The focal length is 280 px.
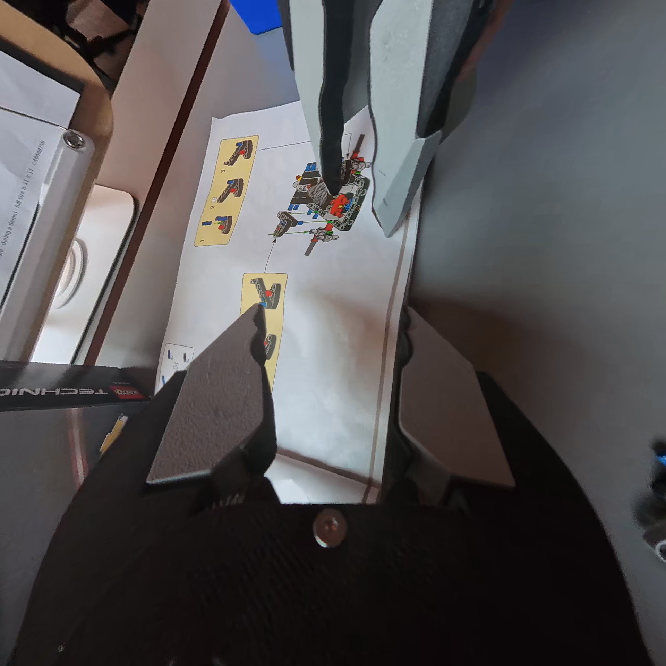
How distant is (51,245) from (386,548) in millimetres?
298

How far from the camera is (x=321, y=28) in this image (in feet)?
0.370

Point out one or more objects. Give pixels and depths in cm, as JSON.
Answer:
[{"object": "dark strip", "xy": [157, 182], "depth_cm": 28.9}, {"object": "open instruction booklet", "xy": [324, 360], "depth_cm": 17.5}, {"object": "black lego box", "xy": [54, 389], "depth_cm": 18.1}]

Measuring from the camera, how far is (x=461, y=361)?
95mm

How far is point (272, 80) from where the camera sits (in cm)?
24.5

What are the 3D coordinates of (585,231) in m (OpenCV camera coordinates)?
(0.122, -0.049, 0.135)

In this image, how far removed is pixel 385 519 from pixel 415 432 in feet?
0.081

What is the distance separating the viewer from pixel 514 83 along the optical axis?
16.1 centimetres

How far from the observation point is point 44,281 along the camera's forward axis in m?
0.215

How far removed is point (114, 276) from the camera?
29.0 centimetres

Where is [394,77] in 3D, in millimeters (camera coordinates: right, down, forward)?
(22, -92, 100)

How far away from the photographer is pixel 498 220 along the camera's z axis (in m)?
0.152

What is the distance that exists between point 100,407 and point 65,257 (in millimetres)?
130

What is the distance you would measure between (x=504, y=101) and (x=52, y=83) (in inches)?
12.60

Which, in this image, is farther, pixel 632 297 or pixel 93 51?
pixel 93 51

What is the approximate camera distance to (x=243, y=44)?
0.271 meters

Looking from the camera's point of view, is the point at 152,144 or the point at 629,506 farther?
the point at 152,144

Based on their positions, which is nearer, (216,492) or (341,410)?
(216,492)
